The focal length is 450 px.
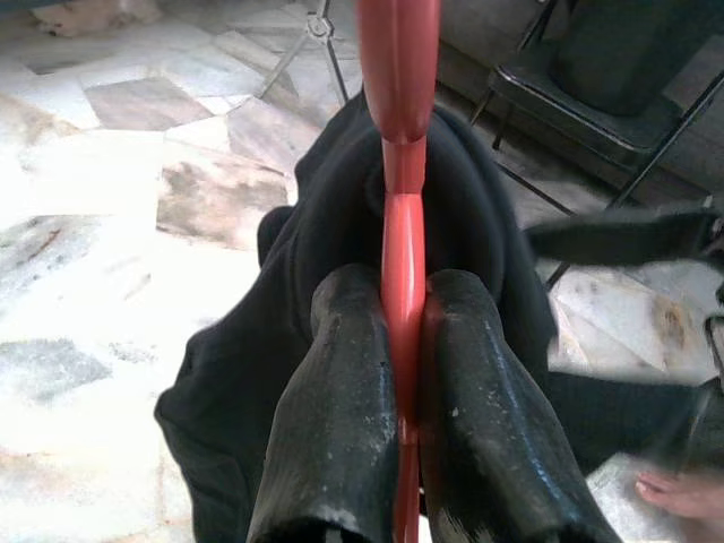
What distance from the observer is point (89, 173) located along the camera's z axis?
1.037m

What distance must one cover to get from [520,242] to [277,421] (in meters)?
0.091

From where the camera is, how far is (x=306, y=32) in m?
1.161

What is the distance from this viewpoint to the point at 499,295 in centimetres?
12.1

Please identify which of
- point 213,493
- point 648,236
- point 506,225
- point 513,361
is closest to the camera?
point 513,361

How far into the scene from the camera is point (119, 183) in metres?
1.037

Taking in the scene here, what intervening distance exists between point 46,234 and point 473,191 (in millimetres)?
1054

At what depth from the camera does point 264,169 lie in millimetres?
1164

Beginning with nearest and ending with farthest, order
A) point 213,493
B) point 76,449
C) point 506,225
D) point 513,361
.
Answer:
point 513,361
point 506,225
point 213,493
point 76,449

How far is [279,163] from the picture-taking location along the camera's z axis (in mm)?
1189

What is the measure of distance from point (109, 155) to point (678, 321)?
146.9 centimetres

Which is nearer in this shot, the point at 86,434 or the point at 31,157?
the point at 86,434

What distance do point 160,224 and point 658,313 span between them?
122.6 centimetres

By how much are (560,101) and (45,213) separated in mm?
1077

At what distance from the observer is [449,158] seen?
0.104m

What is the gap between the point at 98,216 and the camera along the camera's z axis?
0.971 meters

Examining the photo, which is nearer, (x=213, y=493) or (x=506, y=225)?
(x=506, y=225)

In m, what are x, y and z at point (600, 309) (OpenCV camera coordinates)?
(0.589, 0.085, 1.119)

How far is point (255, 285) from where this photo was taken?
0.154 meters

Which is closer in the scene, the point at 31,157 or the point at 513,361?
the point at 513,361

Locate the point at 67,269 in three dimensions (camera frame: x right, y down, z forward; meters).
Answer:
(-0.578, -0.011, 0.882)

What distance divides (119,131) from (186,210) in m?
0.324

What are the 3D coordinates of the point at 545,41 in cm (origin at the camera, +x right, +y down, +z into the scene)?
(42.8, -54.7, 104.9)
